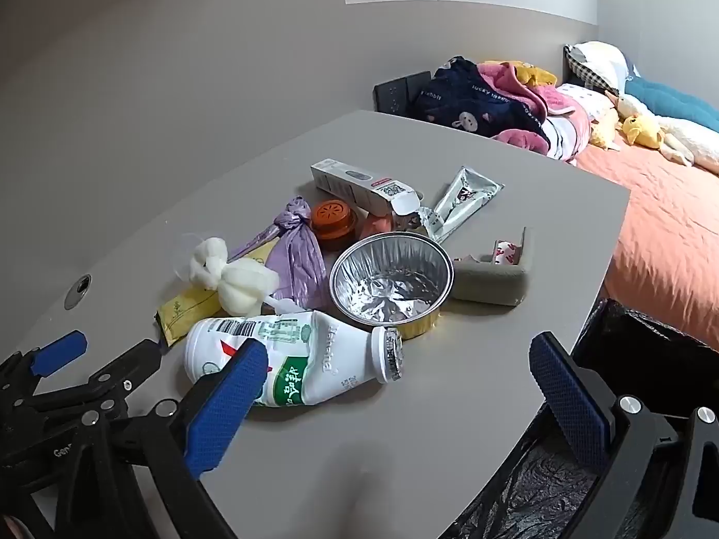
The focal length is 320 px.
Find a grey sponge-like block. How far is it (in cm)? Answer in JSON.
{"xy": [492, 287], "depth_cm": 20.8}
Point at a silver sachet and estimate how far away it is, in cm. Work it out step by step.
Position in the image: (464, 199)
Edge pixels: (444, 193), (471, 216)
Span in the image = √((471 - 444)² + (216 - 193)²) = 35 px
True span ≈ 3.4 cm
Distance from the camera = focal length · true span / span in the image = 320 · 3.4 / 35 = 31.1 cm
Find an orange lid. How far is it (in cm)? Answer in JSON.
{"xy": [334, 219], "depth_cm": 26.4}
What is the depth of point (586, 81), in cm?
136.2
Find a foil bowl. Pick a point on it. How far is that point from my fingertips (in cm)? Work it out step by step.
Where the fingertips would meet: at (401, 336), depth ≈ 12.9 cm
Foil bowl: at (391, 281), depth ≈ 24.2 cm
Ahead = object depth - fingertip depth = 24.2 - 12.9 = 11.3 cm
Right of the fingertips ≈ -0.6 cm
Down from the fingertips ≈ -1.1 cm
Straight-line distance = √(ahead² + right² + down²) = √(11.3² + (-0.6)² + (-1.1)²) = 11.4 cm
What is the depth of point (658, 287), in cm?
58.6
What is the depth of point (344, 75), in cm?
52.2
